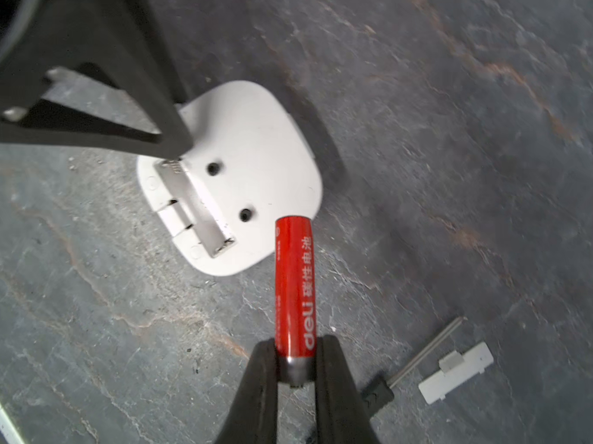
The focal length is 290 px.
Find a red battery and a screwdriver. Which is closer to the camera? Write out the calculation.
Red battery: at (294, 229), depth ≈ 9.5 cm
Screwdriver: at (377, 395), depth ≈ 19.8 cm
Comparison: 9.5 < 19.8
Closer to the camera: red battery
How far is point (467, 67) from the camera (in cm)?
20.3
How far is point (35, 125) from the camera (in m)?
0.099
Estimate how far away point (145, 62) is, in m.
0.099
